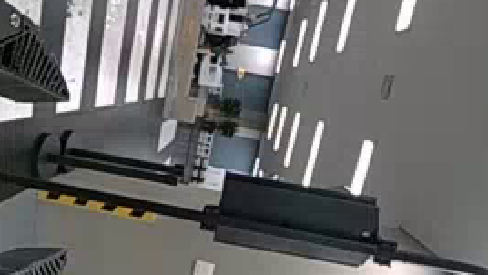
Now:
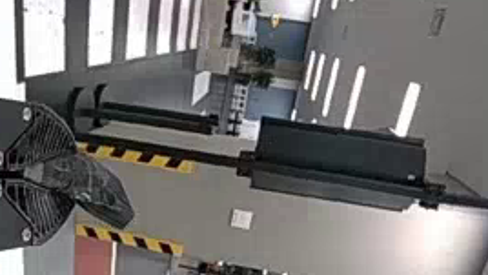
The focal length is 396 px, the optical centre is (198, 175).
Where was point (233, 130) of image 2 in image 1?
[198, 176]
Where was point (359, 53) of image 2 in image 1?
[318, 109]
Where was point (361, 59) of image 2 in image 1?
[320, 114]
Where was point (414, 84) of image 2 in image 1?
[368, 141]
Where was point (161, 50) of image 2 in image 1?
[129, 98]
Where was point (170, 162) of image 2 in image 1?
[134, 212]
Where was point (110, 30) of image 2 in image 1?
[81, 78]
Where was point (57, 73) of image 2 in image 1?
[24, 119]
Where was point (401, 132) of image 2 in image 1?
[356, 189]
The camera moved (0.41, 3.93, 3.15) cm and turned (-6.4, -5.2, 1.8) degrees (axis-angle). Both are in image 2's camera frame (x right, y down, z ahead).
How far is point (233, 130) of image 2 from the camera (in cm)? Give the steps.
In image 1: (198, 176)
Lens distortion: small
Without the rotation = (198, 176) rotated by (6.4, 5.2, -1.8) degrees = (234, 131)
Shift in x = 234 - 233 = 1 px, too small to triangulate
Depth by eye ≈ 1210.1 cm
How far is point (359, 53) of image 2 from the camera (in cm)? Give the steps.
In image 1: (318, 109)
Lens distortion: small
Without the rotation = (318, 109) rotated by (6.4, 5.2, -1.8) degrees = (359, 55)
Shift in y = 55 - 53 = 2 px, too small to triangulate
Depth by eye ≈ 671.5 cm
